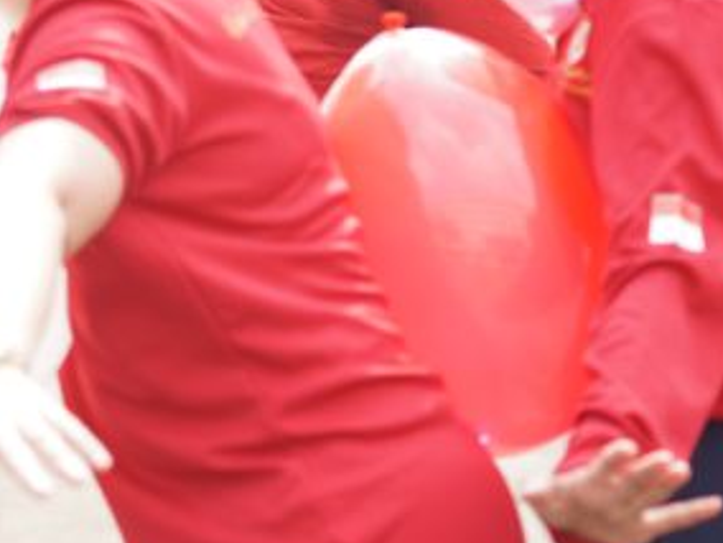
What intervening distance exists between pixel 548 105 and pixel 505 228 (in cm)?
19

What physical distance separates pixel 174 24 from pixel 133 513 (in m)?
0.46

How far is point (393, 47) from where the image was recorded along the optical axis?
3869mm

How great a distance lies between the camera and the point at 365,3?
6319 millimetres

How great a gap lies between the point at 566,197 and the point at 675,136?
173 mm

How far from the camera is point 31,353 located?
326 cm

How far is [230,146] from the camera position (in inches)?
139

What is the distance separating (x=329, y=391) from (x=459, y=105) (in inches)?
14.5

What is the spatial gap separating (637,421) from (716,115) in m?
0.30

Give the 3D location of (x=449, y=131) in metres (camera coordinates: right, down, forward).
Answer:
(0.08, -0.13, 3.76)

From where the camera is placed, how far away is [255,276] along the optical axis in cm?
353

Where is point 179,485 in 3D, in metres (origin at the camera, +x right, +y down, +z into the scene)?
(-0.16, 0.19, 3.60)

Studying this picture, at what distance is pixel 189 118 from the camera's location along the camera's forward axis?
138 inches

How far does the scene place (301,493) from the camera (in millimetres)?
3533

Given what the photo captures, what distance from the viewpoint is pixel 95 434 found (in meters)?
3.68

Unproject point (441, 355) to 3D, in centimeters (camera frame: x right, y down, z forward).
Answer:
(7, 8, 368)

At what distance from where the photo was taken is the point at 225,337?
3519 mm

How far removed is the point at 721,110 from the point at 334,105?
1.26 feet
